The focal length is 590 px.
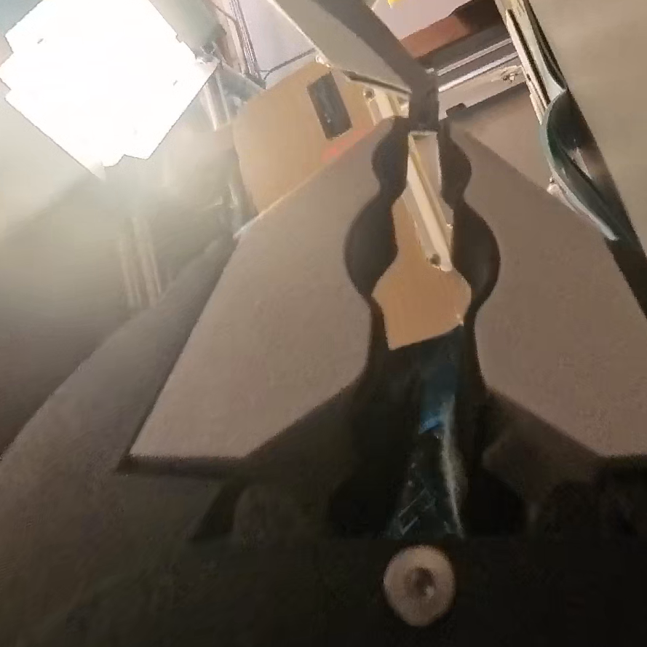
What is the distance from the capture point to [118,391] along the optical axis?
0.262 feet

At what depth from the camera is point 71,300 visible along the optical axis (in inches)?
129.87

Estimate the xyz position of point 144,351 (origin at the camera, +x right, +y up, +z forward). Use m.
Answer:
(-0.022, -0.002, 0.084)

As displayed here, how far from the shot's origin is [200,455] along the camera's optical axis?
7.3cm

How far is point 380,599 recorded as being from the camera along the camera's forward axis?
0.184 ft

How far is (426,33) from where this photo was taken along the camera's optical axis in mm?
2919

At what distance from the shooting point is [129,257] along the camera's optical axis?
3.517 meters

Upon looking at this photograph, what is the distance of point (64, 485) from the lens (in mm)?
72

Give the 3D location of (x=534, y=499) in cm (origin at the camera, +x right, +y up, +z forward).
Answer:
(2.6, -2.1, 7.5)

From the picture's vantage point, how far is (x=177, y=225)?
3.820 meters

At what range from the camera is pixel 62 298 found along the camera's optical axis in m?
3.257

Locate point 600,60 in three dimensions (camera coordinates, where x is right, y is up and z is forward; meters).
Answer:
(0.086, 0.081, 0.159)
